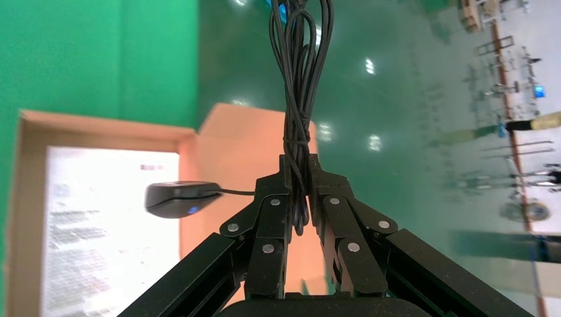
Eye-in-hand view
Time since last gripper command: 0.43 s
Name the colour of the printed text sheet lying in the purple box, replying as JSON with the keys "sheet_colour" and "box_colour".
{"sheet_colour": "white", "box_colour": "brown, not purple"}
Relative to the camera, is point [30, 122] nearer than point [163, 52]? Answer in JSON.
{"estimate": true}
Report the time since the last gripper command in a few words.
0.43 s
Point [42, 187] is how far from the camera, in millimeters? Answer in JSON.
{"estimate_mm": 313}
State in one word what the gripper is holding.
Cable
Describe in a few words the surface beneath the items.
A shiny green surface
Tell me how far into the scene the white lining sheet near [108, 233] sits, measured from the camera. Report lengths in millimeters. Answer in JSON.
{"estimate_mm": 345}
